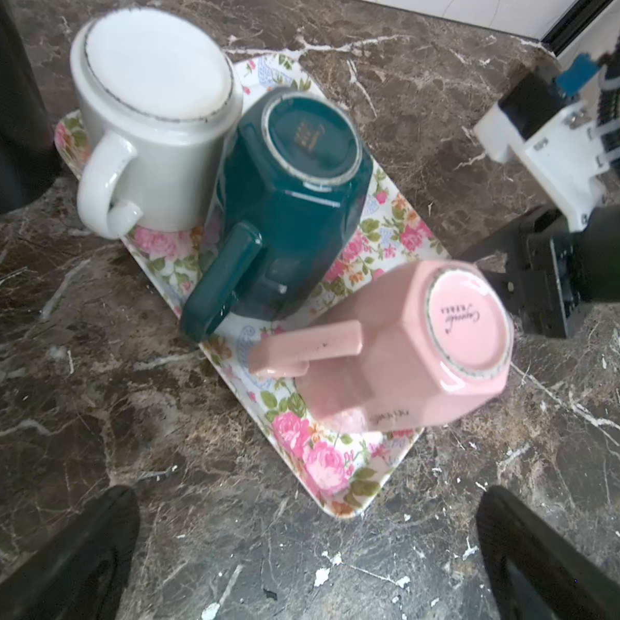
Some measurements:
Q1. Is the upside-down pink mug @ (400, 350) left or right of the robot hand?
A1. I'm going with right.

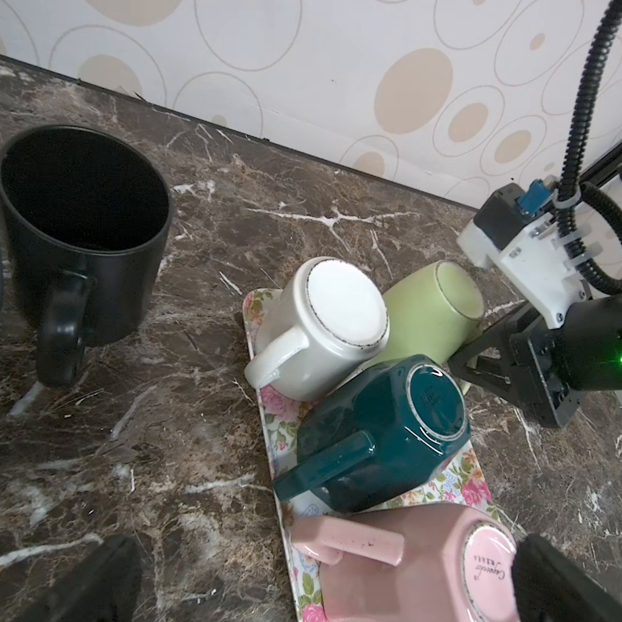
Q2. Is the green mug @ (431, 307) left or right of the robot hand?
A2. I'm going with right.

